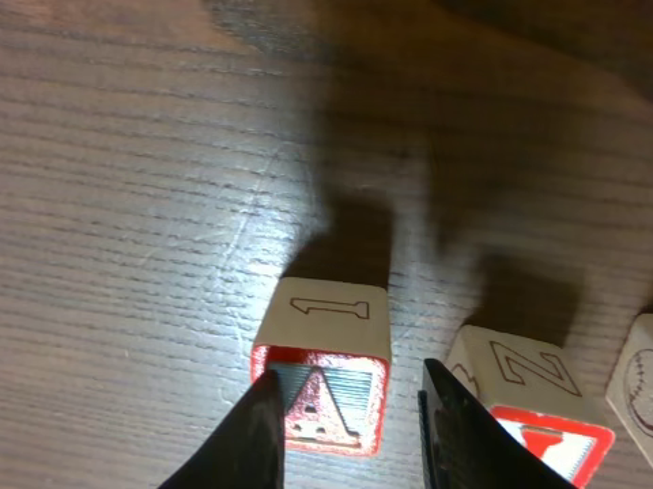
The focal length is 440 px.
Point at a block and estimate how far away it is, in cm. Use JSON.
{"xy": [323, 340], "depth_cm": 9.4}
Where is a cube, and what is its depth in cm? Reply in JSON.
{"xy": [510, 367], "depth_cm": 10.6}
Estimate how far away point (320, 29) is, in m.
0.095
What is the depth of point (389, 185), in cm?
10.7
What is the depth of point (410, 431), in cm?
13.7
